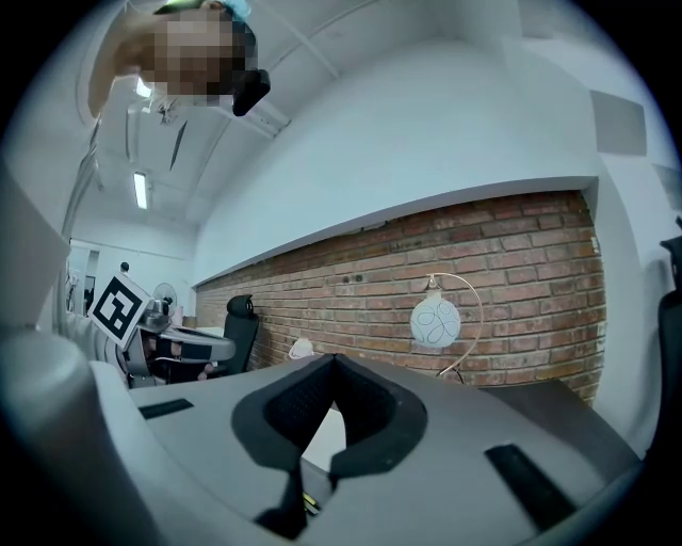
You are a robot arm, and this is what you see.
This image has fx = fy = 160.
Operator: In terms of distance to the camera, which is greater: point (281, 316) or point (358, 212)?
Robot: point (281, 316)
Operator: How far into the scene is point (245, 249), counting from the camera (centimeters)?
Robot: 117.9 cm
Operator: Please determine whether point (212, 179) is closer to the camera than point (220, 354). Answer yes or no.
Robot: no
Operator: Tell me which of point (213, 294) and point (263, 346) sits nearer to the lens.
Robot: point (263, 346)
